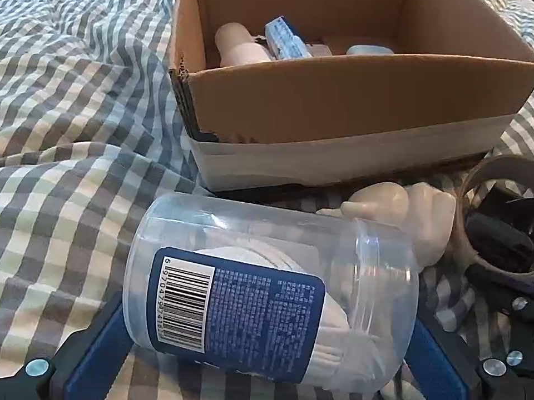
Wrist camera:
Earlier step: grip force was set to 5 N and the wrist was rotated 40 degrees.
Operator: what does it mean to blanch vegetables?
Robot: Boil briefly, then chill in ice water.
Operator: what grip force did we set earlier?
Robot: Grip force was set to 5 N.
Operator: Looking at the picture, what's the actual width of the jar near <271, 293>?
Robot: Roughly 50 mm.
Operator: How much distance separates the camera from the jar near <271, 293>?
Robot: Somewhere near 88 mm.
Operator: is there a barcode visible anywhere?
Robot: Yes, on the label.
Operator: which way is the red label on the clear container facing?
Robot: The label is dark blue, not red, and it faces the camera.
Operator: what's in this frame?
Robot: A clear plastic container with a dark blue label lies on its side on checkered fabric, in front of an open cardboard box with a few small items in it.
